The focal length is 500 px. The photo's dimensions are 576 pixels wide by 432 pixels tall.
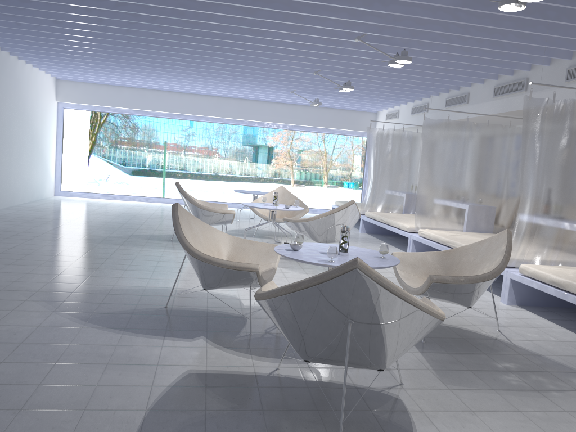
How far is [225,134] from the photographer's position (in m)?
12.8

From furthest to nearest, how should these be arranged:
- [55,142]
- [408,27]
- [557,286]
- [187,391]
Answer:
[55,142] → [408,27] → [557,286] → [187,391]

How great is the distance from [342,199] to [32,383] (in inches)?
456

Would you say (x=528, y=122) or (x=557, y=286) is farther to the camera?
(x=528, y=122)

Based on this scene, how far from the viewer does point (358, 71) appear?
711 cm

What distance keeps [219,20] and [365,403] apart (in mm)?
4092

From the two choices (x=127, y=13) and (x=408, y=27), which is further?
(x=127, y=13)

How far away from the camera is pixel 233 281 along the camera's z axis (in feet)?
10.3

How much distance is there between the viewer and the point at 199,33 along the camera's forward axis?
572 cm

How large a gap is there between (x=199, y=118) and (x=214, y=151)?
1813 millimetres

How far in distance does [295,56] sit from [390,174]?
3.13m

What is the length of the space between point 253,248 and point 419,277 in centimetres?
129

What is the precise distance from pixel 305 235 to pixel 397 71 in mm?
2743

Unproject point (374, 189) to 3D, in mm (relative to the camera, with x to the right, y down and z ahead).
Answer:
(1539, -463, 8832)

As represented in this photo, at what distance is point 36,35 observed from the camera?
6.42 meters

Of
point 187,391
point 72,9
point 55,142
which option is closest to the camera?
point 187,391

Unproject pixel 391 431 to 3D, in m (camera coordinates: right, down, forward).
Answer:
(0.44, 0.92, 2.12)

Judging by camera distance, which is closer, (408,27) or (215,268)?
(215,268)

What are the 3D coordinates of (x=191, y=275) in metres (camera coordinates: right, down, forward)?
(-0.89, 0.55, 4.59)

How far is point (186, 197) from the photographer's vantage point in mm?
6162

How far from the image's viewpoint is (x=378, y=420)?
2204 mm

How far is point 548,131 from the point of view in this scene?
14.5 ft

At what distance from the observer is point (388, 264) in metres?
3.04
